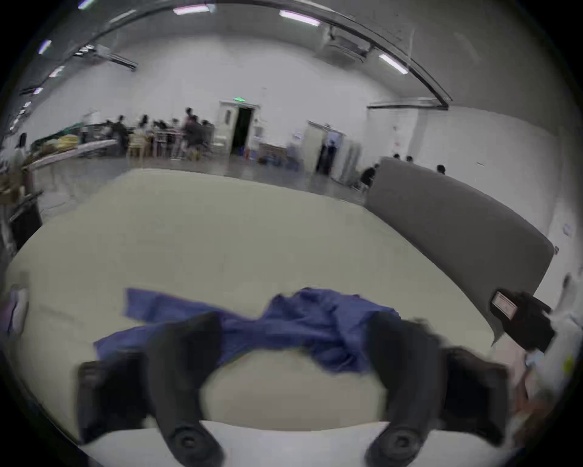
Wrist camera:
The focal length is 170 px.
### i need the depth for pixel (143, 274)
295 millimetres

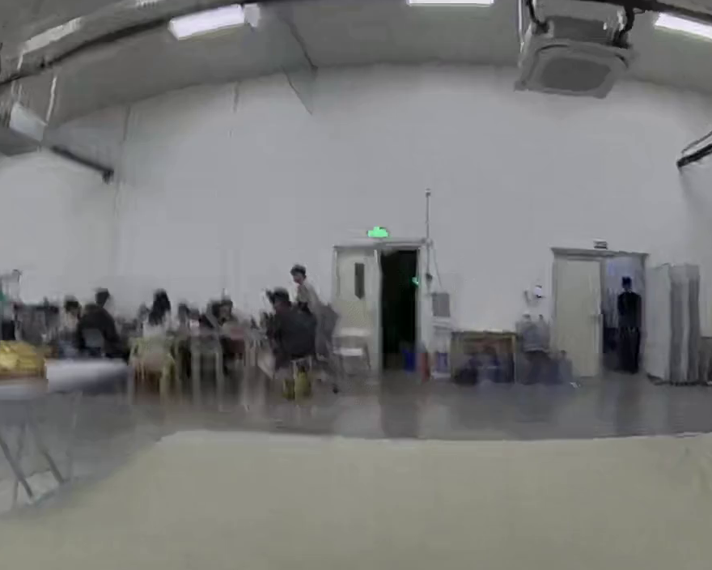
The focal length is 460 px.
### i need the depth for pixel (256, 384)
5240 millimetres

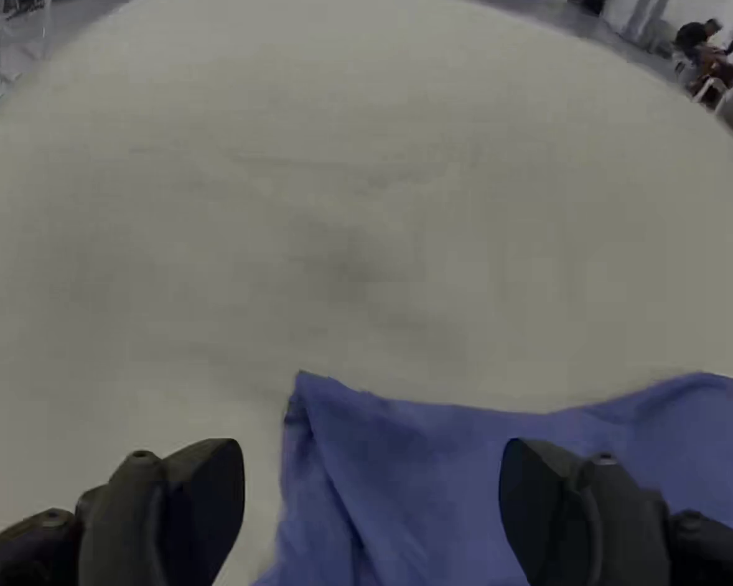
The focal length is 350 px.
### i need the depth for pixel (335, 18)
494 millimetres

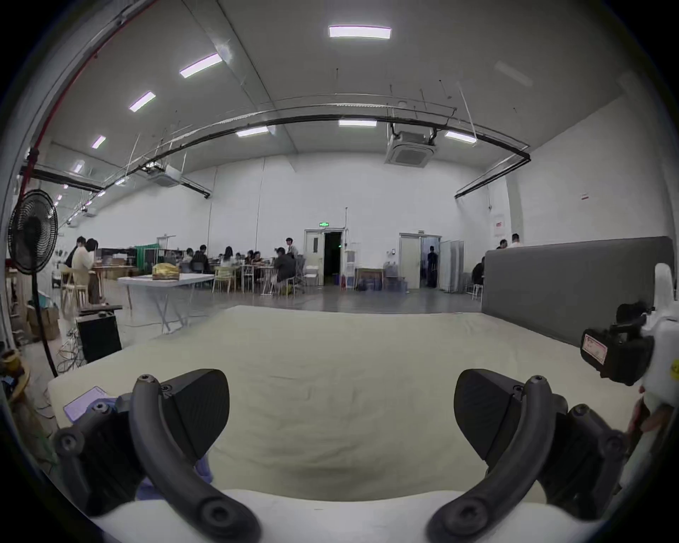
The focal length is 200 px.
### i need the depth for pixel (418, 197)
7075 millimetres

